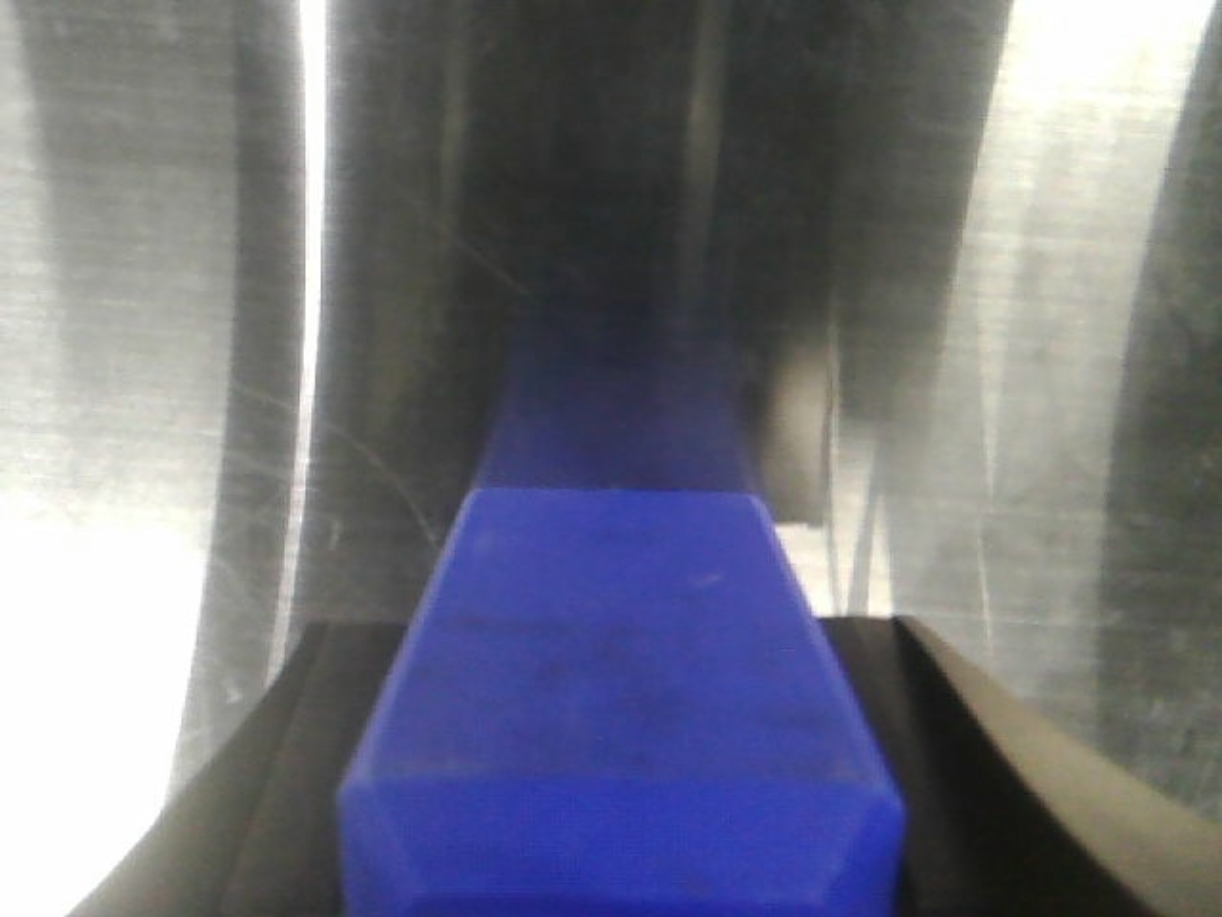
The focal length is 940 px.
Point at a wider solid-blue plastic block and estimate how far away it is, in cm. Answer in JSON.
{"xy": [617, 726], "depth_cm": 7.4}
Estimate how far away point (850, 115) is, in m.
0.129
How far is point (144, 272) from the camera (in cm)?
13.5
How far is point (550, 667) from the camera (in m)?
0.082
